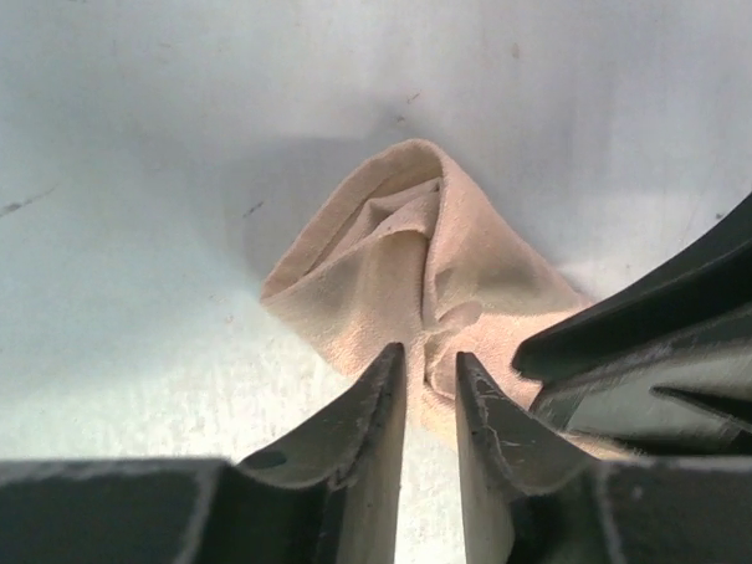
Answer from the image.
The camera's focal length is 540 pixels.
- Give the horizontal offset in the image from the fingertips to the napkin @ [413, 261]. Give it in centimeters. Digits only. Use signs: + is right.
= -0.4
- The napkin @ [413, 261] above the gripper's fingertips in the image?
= yes
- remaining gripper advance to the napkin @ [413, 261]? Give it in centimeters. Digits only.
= 3.3
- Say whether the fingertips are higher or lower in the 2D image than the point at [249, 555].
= higher
